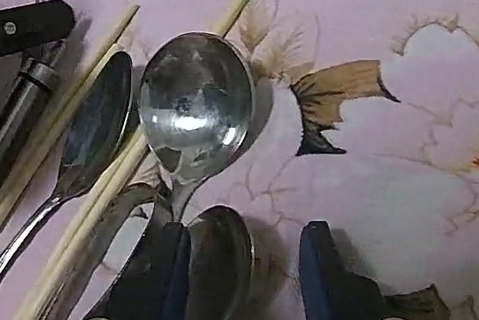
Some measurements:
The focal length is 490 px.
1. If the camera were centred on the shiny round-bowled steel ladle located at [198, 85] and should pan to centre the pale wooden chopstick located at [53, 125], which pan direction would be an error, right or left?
right
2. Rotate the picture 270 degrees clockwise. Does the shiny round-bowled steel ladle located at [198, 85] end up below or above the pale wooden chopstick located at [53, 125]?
above
